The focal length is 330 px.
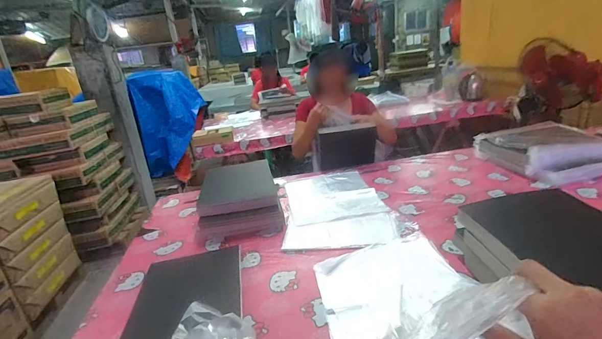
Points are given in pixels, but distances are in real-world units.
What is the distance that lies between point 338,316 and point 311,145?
1.11m

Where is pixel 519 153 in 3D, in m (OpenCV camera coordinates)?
(0.831, -0.059, 1.269)

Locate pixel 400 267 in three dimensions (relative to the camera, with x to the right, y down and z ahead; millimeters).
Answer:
(245, 240, 820)

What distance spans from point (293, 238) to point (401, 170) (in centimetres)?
69.2

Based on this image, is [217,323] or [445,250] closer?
[217,323]

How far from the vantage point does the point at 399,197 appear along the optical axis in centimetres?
122.3

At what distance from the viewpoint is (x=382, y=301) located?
0.69 meters

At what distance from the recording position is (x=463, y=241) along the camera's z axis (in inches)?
31.18

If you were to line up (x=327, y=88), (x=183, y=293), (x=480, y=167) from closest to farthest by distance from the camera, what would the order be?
1. (x=183, y=293)
2. (x=480, y=167)
3. (x=327, y=88)

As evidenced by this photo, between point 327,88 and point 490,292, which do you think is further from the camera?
point 327,88

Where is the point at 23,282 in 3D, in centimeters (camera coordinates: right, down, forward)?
(-164.0, 66.8, 197.5)

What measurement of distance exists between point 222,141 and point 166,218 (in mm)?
1223

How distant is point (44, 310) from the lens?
6.879 ft

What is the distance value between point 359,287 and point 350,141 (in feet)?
2.87

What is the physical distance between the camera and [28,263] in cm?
204.7

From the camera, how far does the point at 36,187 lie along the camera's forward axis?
219.3 centimetres

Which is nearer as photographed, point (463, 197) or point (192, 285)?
point (192, 285)

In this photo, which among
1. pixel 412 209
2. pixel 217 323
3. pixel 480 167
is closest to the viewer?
pixel 217 323

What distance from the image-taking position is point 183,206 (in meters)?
1.40

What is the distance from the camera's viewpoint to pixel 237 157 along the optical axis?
2.48 meters

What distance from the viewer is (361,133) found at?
152.1 centimetres

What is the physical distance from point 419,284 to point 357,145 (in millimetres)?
884

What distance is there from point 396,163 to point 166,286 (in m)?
1.14
